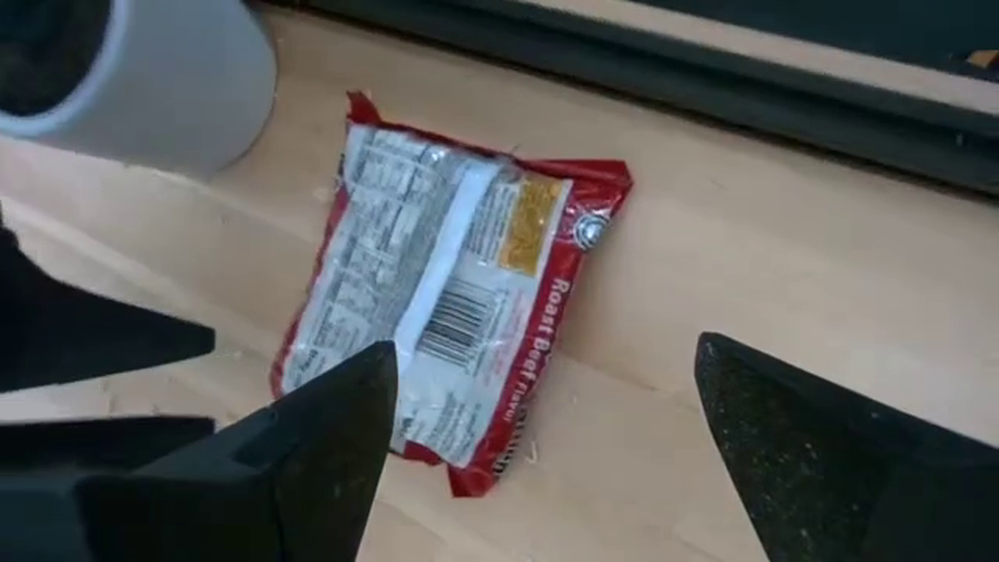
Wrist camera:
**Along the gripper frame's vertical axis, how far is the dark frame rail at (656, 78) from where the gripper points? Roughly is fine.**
up 2in

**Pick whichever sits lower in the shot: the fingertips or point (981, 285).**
the fingertips

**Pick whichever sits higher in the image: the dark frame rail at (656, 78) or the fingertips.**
the dark frame rail at (656, 78)

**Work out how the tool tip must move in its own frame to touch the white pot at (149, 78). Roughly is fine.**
left 6in; up 2in; forward 5in

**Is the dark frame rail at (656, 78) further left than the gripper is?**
nope

